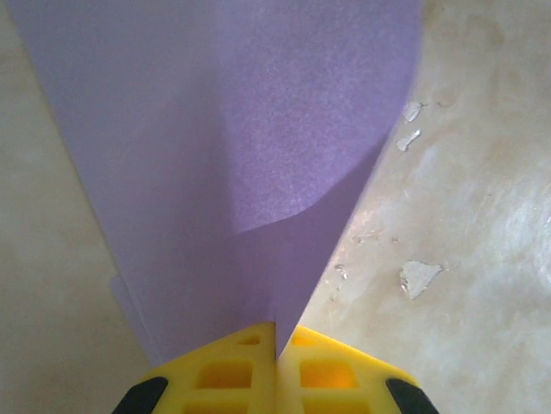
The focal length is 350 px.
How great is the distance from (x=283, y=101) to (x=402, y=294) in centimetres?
7.7

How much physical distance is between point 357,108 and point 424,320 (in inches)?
3.08

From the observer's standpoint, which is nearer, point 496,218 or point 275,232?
point 275,232

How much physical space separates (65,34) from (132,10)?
0.019m

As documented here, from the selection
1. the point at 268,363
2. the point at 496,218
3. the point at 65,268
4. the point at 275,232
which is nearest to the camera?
the point at 268,363

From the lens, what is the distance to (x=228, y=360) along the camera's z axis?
7.1cm

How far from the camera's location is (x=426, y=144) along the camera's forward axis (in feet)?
0.404

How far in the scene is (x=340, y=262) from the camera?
11.5 centimetres

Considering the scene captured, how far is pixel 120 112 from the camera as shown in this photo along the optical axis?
0.096 m

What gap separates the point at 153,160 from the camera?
0.100m

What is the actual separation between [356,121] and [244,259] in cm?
5.9

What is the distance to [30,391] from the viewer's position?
0.296ft

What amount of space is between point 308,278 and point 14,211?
8.4 centimetres

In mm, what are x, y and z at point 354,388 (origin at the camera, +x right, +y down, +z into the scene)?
(14, 33, 63)

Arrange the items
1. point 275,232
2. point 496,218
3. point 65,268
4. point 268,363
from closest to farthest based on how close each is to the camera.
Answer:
point 268,363 < point 65,268 < point 275,232 < point 496,218

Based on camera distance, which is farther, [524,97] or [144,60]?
[524,97]

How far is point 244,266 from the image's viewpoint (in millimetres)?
110

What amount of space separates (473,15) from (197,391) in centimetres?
14.8

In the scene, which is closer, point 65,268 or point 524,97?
point 65,268

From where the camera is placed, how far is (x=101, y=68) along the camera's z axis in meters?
0.094

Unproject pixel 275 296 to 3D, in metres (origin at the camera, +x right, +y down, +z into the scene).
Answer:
(0.000, 0.029, 0.114)

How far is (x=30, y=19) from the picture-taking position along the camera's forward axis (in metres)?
0.088

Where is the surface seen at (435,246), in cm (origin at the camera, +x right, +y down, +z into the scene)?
(5.7, 1.4, 12.6)
